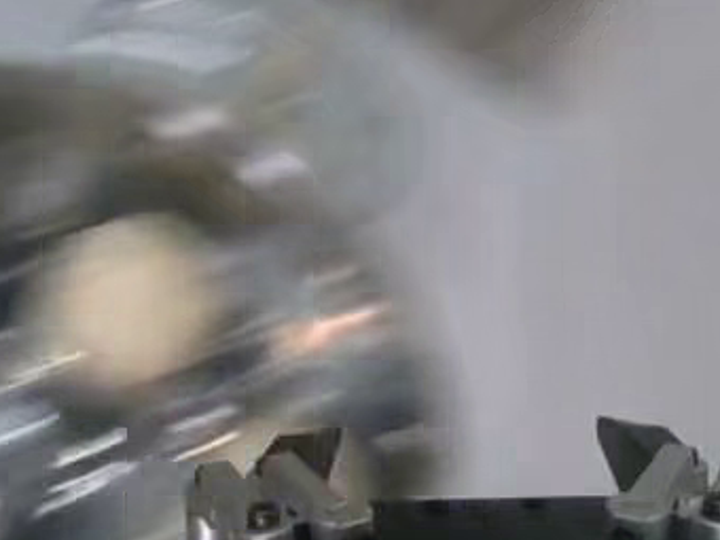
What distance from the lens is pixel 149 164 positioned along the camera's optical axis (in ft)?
1.127

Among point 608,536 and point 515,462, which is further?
point 515,462

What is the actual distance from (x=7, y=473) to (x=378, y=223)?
40.9 centimetres

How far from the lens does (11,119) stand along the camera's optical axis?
318 millimetres

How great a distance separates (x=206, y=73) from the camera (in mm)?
634

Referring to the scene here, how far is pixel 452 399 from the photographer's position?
0.598 metres

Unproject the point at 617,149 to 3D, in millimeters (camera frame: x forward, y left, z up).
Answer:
(680, -261, 122)

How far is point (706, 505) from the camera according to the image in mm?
148

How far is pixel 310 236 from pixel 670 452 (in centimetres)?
21.4

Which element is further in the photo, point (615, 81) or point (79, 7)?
point (615, 81)

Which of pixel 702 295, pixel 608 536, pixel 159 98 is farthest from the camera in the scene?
pixel 702 295

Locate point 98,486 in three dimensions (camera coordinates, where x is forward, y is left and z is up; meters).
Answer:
(0.312, 0.110, -0.092)

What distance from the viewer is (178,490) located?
1.053 feet

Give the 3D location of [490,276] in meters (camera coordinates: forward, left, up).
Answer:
(0.688, -0.132, -0.006)

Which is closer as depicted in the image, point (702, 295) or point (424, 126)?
point (702, 295)

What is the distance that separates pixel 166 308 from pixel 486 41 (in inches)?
25.52

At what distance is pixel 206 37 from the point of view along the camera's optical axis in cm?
65.9

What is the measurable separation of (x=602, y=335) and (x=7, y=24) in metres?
0.551

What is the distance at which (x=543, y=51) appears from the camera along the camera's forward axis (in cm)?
85.7

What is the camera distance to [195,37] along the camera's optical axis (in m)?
0.652

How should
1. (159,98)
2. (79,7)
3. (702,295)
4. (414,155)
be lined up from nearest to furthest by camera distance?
(159,98)
(702,295)
(79,7)
(414,155)

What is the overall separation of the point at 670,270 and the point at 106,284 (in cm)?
45.2

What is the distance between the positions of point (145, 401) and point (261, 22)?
478 millimetres
